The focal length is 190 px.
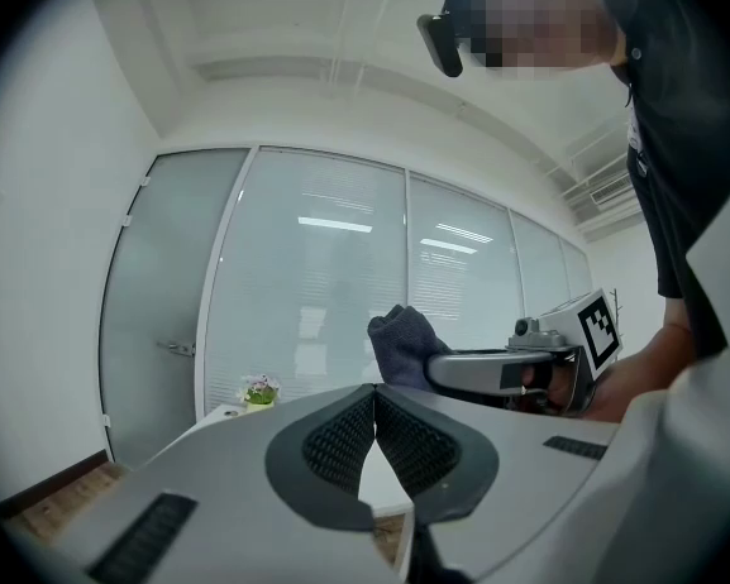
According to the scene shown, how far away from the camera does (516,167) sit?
1.723 meters

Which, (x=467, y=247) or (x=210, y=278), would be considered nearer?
(x=210, y=278)

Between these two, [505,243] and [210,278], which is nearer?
[210,278]

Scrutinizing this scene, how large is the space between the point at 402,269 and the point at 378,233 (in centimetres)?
26.6

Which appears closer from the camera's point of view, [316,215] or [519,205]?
[316,215]

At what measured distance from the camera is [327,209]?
3.553ft

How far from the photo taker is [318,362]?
3.037 feet

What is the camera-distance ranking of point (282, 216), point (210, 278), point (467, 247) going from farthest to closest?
point (467, 247)
point (282, 216)
point (210, 278)

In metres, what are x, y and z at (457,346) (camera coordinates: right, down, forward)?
(0.575, 0.347, 1.096)

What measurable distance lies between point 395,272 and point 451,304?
41.8cm

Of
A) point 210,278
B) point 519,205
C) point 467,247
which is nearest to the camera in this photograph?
point 210,278

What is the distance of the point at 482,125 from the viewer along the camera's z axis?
1625 millimetres

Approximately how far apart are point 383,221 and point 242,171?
38.49 inches

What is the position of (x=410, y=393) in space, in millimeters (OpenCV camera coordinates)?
(25, 56, 96)

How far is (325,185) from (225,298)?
2.908 ft

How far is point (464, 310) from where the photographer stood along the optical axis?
116.0 cm

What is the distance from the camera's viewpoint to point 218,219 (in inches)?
36.36

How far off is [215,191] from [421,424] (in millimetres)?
1462

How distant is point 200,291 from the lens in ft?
2.770

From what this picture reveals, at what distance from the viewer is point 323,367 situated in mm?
926

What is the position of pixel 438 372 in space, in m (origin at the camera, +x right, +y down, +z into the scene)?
(0.057, 0.064, 0.138)

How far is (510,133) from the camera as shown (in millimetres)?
1588

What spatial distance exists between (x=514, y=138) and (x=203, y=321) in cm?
354.1
